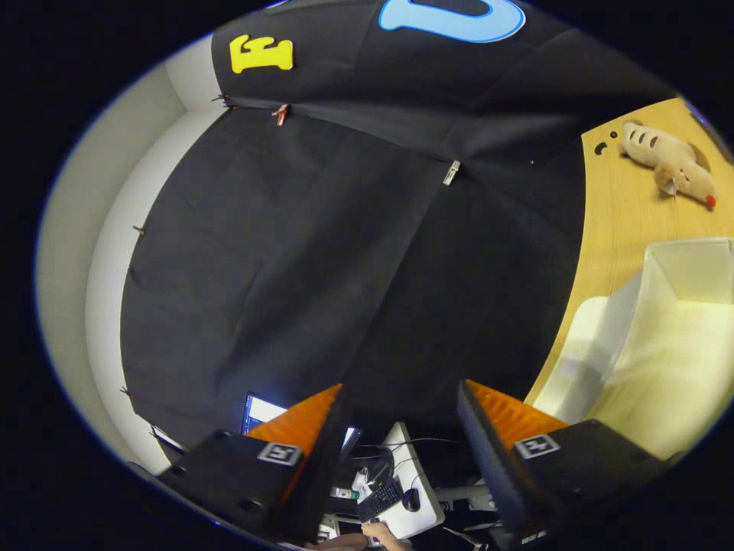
**Estimate the distance between the camera and the spot at pixel (x=222, y=314). Answer in cm.**
Approx. 75.6 cm

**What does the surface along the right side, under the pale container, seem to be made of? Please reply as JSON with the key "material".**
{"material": "wood"}

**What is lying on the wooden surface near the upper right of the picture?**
A plush animal toy

**What's the z-distance of the black cloth wall @ (x=336, y=252) from the camera (cm)?**
Approx. 77.0 cm

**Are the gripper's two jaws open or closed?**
Open

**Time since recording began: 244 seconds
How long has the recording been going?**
The recording has been going for 244 seconds.

